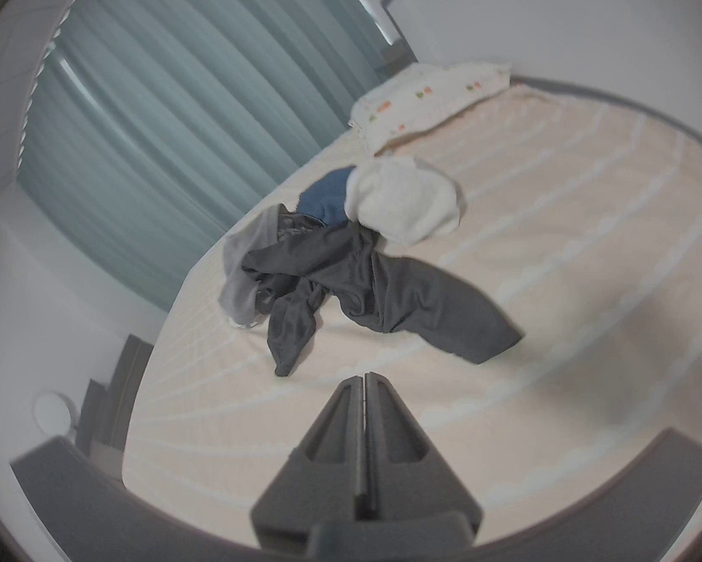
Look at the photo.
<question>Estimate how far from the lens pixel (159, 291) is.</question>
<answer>approximately 2024 mm</answer>
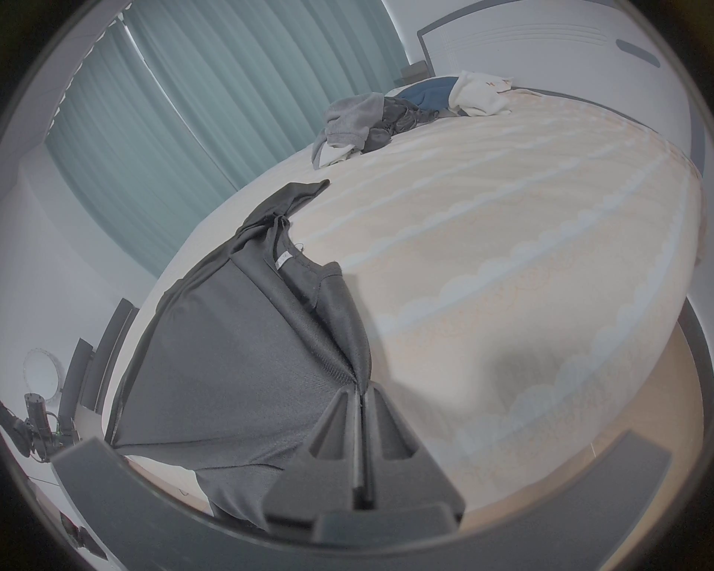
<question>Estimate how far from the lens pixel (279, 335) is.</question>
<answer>approximately 144 mm</answer>
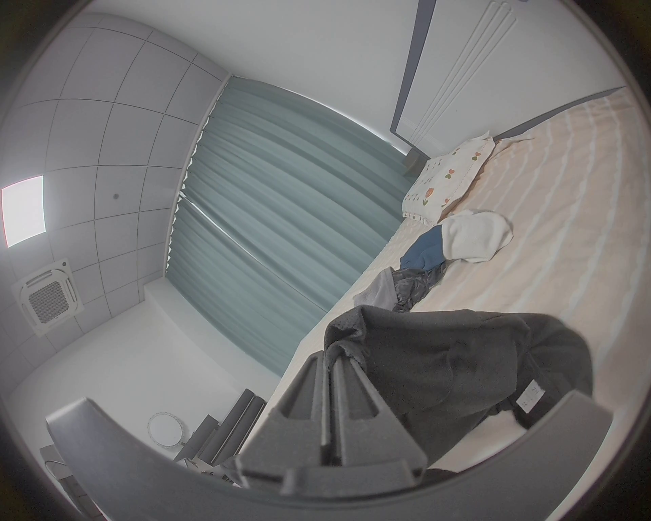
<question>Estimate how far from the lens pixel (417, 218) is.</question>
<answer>approximately 846 mm</answer>
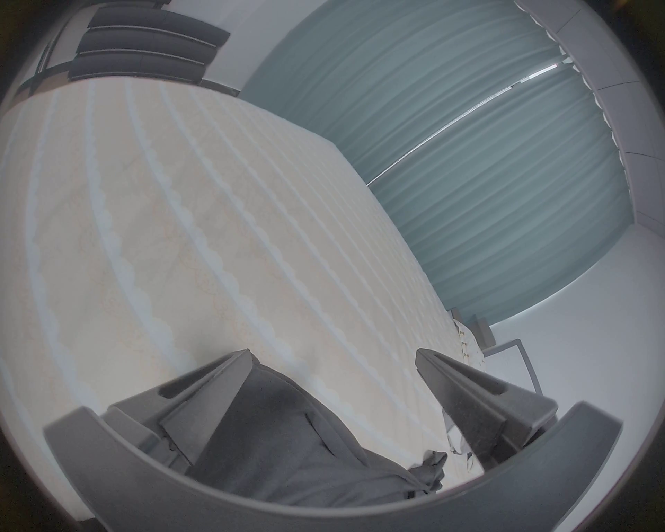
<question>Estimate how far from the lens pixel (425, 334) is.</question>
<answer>approximately 521 mm</answer>
